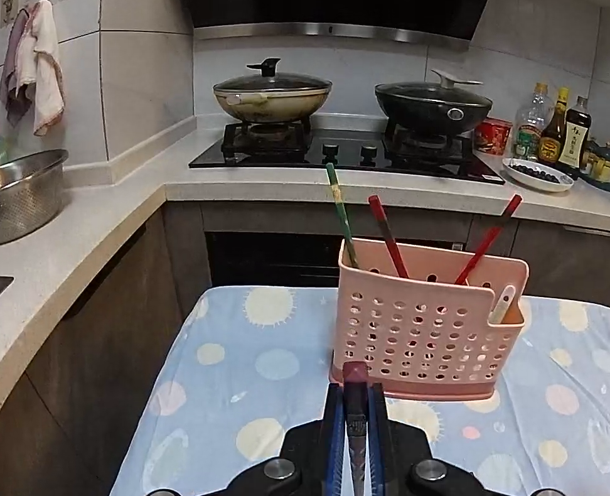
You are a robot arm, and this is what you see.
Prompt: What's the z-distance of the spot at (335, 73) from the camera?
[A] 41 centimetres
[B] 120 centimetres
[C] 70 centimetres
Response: B

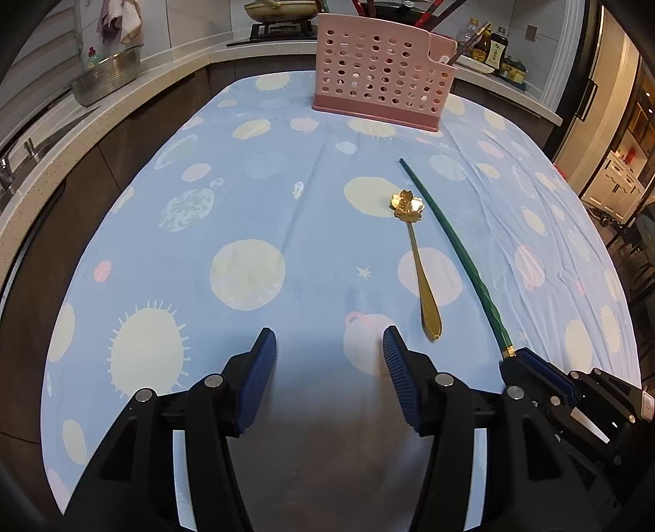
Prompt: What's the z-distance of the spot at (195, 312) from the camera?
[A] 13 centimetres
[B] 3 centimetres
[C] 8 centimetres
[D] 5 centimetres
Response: A

